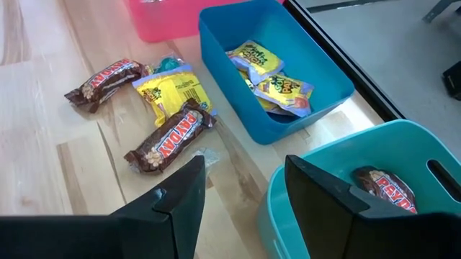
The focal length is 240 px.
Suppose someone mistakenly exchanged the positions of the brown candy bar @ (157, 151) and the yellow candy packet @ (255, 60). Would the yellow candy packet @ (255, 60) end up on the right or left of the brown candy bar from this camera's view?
left
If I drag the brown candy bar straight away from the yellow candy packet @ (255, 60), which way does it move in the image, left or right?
left
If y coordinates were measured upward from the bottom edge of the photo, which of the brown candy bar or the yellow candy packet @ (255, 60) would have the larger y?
the yellow candy packet
